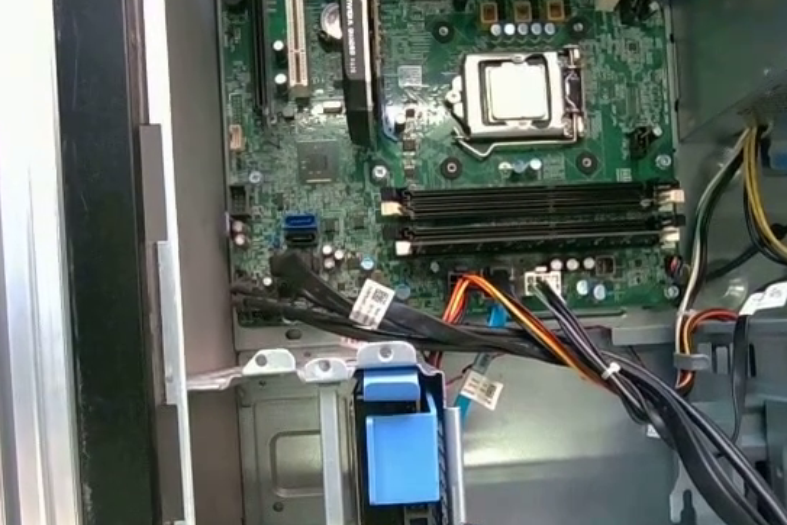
Is the breadth of the processor socket seen at (512,96) smaller than 0.1 m? Answer yes or no.
yes

Depth to the processor socket seen at (512,96), please.
~0.307 m

What is the longest dimension of the processor socket seen at (512,96)?
~0.074 m

